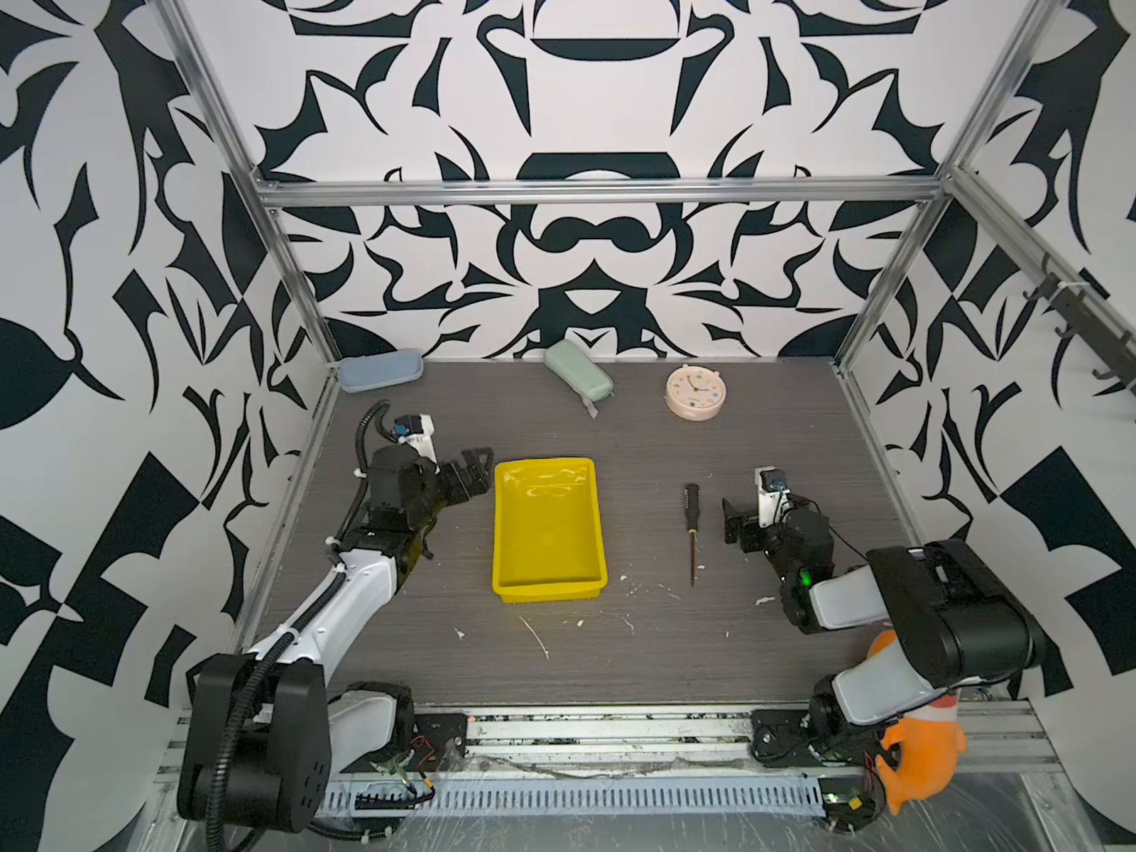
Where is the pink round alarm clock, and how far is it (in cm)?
(694, 392), 114.2 cm
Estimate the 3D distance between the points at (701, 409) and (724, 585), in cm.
36.7
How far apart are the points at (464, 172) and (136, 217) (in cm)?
48.2
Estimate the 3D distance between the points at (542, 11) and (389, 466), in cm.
67.0
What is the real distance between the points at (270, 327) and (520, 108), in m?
0.620
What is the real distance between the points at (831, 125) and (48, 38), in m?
1.056
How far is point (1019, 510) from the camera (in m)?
0.802
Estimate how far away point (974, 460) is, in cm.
88.8
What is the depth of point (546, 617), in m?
0.870
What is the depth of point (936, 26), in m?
0.782
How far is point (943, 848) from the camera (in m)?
0.678
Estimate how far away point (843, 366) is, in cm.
126.6
